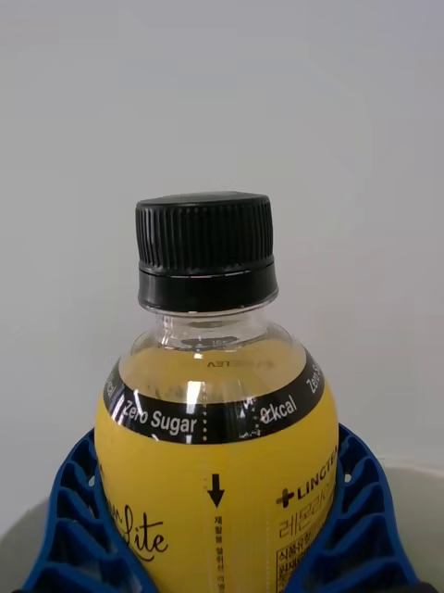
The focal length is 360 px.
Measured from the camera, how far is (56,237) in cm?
36.3

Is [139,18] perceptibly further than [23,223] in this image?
No

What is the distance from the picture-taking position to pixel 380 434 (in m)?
0.312

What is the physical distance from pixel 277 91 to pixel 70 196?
209 millimetres

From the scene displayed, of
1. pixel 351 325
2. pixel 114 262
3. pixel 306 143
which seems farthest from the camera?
pixel 114 262

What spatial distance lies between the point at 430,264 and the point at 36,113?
0.358 m

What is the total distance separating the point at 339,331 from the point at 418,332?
0.190 ft

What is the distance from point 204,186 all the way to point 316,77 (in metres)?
0.113

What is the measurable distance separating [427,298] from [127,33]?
1.022 ft

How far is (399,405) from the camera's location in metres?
0.299

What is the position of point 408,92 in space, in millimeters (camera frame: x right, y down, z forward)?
(123, -134, 235)

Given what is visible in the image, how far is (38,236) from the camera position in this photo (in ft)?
1.208

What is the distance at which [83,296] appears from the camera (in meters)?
0.371

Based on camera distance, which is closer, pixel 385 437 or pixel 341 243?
pixel 341 243

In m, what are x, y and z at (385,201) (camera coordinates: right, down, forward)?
(0.118, -0.068, 0.258)

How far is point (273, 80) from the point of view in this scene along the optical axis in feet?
0.852

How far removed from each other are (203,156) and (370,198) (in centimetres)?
13.3

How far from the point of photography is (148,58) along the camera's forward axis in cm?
28.6

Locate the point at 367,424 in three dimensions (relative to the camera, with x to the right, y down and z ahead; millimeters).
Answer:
(128, 111, 314)

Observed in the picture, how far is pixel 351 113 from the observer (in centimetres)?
24.9

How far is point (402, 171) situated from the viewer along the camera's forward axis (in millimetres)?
249

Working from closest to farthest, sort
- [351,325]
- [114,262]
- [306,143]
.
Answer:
[306,143], [351,325], [114,262]

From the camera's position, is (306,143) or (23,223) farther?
(23,223)
